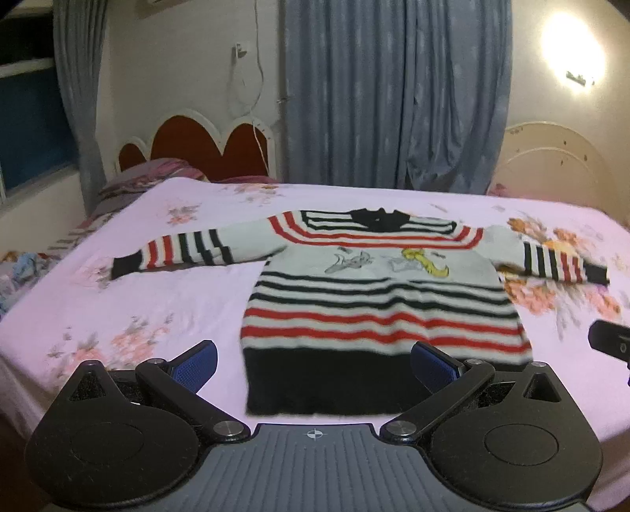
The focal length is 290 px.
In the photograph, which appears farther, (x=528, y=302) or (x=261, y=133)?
(x=261, y=133)

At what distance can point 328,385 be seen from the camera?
324 mm

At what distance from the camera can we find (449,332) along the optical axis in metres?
0.385

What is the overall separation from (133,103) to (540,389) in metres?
2.668

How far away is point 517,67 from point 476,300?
6.757ft

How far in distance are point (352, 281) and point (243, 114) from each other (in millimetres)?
1792

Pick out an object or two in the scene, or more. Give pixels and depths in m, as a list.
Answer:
- small striped sweater [378,299]: 0.448 m
- pink floral sheet [158,299]: 0.462 m
- red heart-shaped headboard [197,146]: 1.876 m

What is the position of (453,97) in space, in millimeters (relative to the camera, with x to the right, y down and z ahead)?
(834, -1075, 1431)

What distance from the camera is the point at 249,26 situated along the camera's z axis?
4.745 feet

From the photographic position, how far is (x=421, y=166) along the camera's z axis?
1.749 metres

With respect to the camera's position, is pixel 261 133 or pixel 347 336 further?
pixel 261 133

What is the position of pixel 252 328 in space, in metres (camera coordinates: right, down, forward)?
(-0.089, 0.076, 0.402)

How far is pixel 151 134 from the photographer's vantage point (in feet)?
6.105

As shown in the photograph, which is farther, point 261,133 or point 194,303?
point 261,133

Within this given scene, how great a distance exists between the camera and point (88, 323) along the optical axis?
39.7 centimetres

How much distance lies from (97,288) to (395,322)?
557mm

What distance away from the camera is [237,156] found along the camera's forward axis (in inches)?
74.64

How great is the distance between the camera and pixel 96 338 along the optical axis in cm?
37.1
